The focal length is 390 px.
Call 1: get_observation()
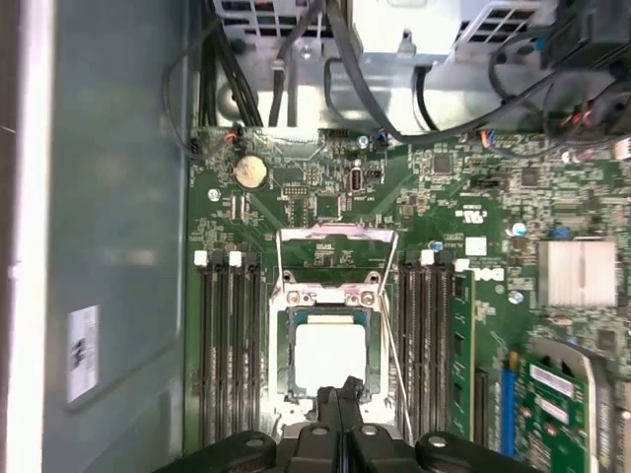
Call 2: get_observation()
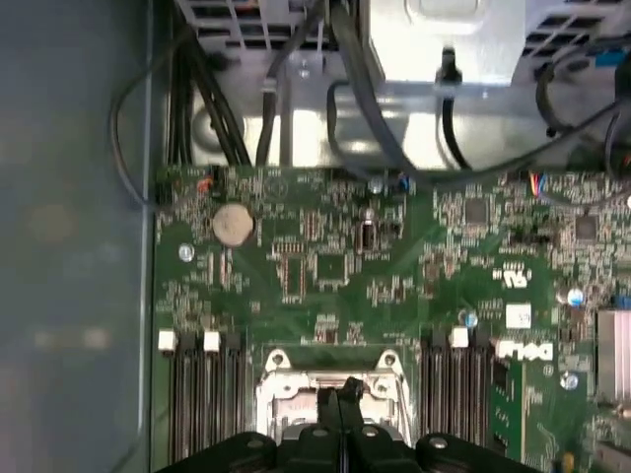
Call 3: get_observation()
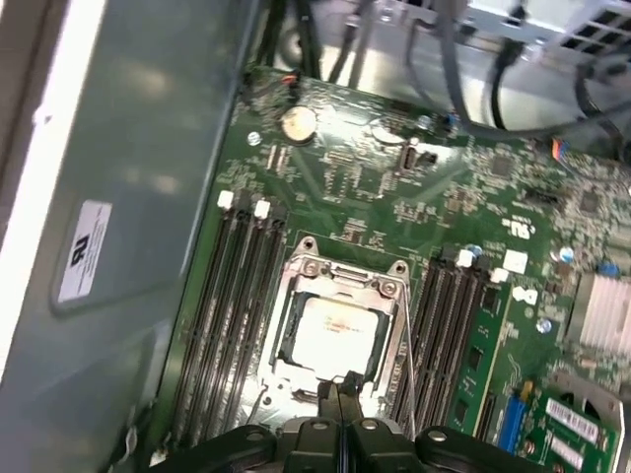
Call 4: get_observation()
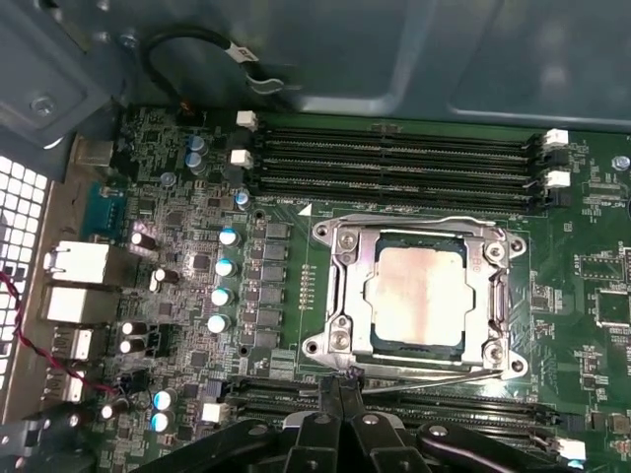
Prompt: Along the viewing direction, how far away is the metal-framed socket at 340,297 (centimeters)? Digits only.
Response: 18.4

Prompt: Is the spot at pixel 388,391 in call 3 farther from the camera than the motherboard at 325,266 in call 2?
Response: yes

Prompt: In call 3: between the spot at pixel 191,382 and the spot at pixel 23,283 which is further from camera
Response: spot at pixel 191,382

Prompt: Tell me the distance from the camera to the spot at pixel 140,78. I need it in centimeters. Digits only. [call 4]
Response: 18.2

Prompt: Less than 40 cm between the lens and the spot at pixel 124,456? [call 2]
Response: yes

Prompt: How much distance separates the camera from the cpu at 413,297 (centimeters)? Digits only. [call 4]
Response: 17.9

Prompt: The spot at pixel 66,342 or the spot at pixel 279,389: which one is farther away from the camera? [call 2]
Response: spot at pixel 279,389

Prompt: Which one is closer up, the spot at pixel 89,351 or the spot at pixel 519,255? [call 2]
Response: spot at pixel 89,351

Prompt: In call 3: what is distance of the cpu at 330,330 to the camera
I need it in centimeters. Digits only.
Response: 22.2

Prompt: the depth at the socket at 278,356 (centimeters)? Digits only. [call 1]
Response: 24.6

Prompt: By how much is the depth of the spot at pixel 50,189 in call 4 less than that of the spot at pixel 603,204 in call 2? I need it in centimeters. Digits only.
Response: 3.5

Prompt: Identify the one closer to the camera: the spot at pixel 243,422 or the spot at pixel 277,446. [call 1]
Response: spot at pixel 277,446

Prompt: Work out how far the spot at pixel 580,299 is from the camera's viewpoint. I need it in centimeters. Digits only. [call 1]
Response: 24.4

